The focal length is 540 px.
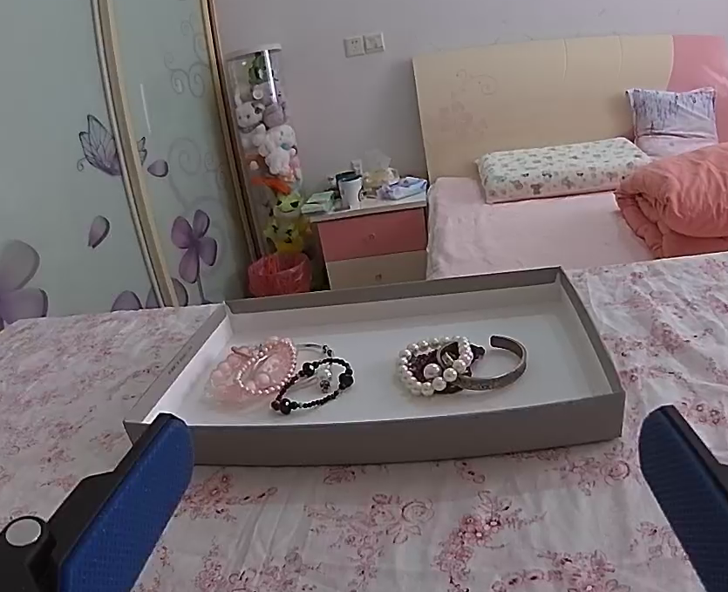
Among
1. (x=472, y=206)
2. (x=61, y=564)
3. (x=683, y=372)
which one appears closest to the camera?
(x=61, y=564)

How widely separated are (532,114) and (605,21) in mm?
559

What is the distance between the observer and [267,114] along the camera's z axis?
2118 millimetres

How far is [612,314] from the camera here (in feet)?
1.377

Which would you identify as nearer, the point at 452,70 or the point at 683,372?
the point at 683,372

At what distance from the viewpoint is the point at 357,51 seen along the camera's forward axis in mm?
2156

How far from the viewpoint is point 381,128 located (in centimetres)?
227.1

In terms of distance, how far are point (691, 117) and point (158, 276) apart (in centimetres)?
216.1

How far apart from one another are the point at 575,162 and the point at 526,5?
76.6 cm

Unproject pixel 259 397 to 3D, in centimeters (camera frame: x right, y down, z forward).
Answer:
(-8.1, 7.8, 40.4)

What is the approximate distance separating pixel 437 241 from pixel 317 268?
31.38 inches

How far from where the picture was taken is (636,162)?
5.609ft

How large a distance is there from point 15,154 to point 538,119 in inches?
75.77

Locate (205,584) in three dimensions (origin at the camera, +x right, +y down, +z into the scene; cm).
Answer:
(-8.5, 14.9, 24.1)

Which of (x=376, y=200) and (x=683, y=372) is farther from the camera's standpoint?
(x=376, y=200)

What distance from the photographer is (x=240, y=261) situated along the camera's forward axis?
7.862 feet

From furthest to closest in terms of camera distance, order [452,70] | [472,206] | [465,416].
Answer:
[452,70] > [472,206] > [465,416]

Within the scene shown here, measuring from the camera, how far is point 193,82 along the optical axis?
2.032m

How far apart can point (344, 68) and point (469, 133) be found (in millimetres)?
616

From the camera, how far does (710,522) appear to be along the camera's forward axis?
70 millimetres

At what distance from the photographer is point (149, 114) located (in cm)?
169.6

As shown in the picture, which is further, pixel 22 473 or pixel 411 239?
pixel 411 239

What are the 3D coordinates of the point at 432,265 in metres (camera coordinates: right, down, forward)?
(0.191, -0.085, 1.487)
